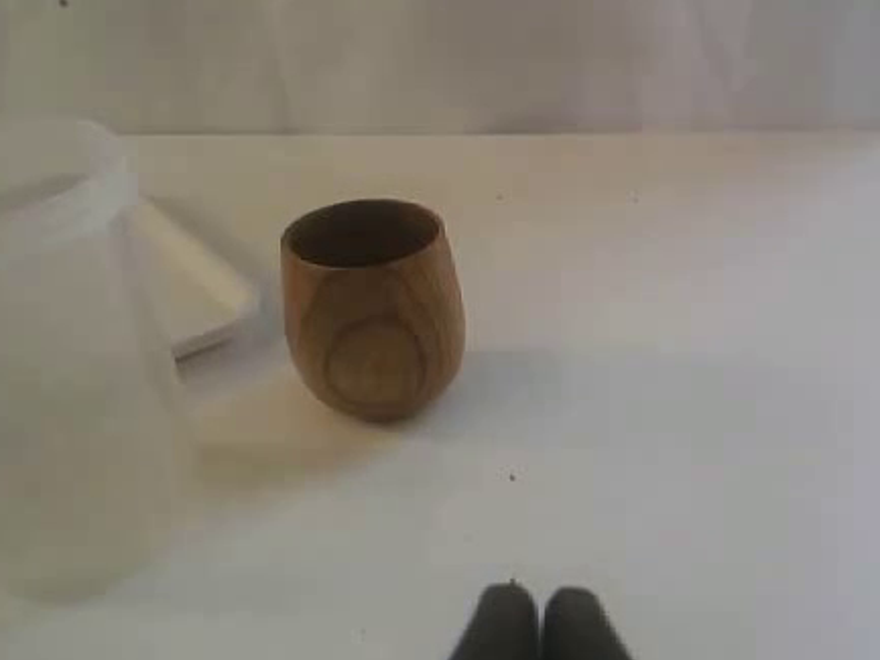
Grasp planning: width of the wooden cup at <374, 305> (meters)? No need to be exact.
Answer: I'd estimate 0.08 meters.
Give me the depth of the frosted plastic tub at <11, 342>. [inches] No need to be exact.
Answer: I'd estimate 12 inches.
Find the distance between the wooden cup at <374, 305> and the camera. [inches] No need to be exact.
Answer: 16 inches from the camera.
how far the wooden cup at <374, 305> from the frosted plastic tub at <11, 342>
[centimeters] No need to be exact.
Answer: 15 centimeters
